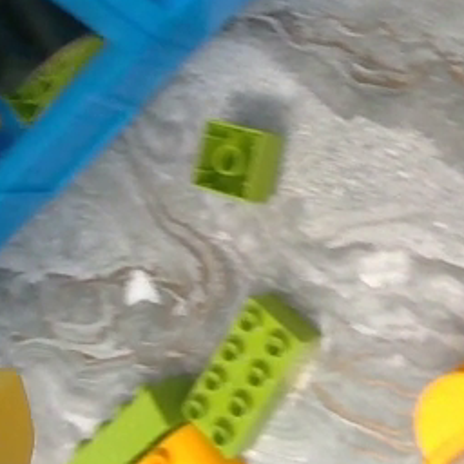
Q: Is the small green brick at x=238, y=158 under 5 cm wide? Answer yes or no.
A: Yes.
Q: i want the green lego at x=249, y=368 where the small green brick at x=238, y=158 is. how far left/right, up/down and forward/back in camera terms? [centimeters] Positive means left and down and forward.
A: [+0.6, -8.8, +1.7]
